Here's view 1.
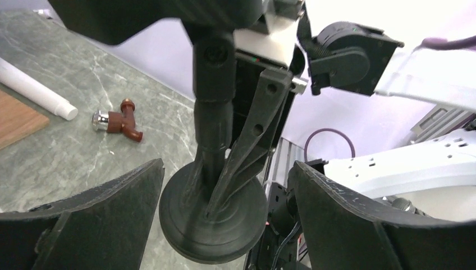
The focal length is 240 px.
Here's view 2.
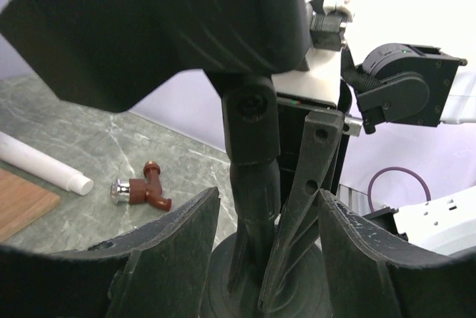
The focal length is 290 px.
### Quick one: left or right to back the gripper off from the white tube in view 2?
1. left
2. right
2. right

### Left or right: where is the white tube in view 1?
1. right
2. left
2. left

